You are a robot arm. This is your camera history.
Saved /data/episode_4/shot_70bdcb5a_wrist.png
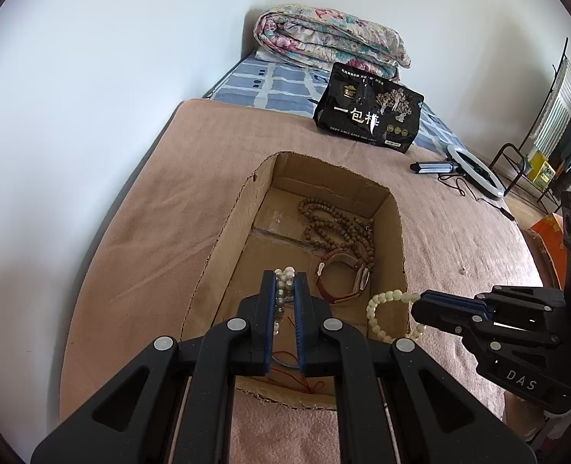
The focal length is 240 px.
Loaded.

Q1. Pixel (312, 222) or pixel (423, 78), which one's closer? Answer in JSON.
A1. {"value": "pixel (312, 222)"}

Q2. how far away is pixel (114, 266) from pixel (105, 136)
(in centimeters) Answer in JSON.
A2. {"value_cm": 16.5}

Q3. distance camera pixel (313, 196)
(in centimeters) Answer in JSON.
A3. {"value_cm": 32.2}

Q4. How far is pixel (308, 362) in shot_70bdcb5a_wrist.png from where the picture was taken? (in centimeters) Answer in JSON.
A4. {"value_cm": 6.8}

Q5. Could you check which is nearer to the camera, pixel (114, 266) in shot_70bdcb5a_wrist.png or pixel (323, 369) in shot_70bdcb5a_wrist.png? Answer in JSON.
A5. {"value": "pixel (323, 369) in shot_70bdcb5a_wrist.png"}

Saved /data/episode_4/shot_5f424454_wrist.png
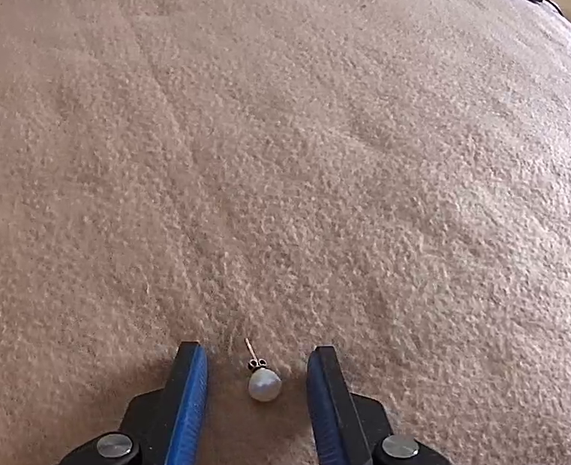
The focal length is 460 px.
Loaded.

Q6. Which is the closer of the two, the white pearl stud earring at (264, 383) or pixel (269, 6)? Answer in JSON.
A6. {"value": "white pearl stud earring at (264, 383)"}

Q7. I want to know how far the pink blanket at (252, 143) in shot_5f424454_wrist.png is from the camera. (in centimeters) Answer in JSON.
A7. {"value_cm": 16.6}

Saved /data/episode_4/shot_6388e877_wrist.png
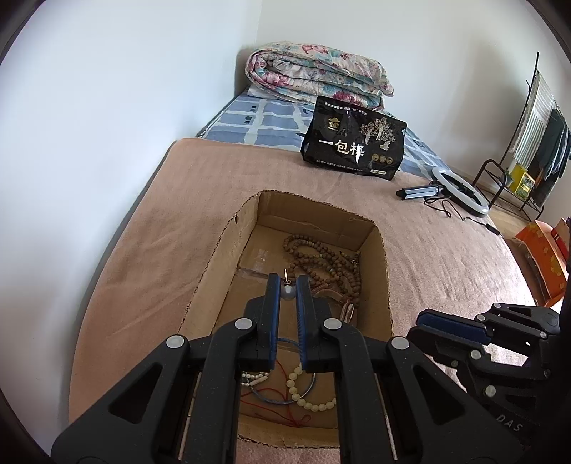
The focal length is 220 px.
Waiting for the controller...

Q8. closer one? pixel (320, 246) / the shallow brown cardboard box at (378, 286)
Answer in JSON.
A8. {"value": "shallow brown cardboard box at (378, 286)"}

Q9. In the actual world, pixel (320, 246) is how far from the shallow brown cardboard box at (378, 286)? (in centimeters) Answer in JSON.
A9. {"value_cm": 10.2}

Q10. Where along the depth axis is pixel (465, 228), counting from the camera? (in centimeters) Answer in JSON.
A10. {"value_cm": 42.7}

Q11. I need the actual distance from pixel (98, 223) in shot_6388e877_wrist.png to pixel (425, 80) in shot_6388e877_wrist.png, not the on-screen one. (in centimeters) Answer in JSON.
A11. {"value_cm": 195.4}

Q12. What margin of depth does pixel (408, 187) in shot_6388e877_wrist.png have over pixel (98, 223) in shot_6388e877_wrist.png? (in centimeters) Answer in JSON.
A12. {"value_cm": 27.0}

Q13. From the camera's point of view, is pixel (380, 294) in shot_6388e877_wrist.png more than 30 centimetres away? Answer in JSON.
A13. {"value": false}

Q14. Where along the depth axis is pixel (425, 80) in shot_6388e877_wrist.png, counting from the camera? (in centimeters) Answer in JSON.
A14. {"value_cm": 114.6}

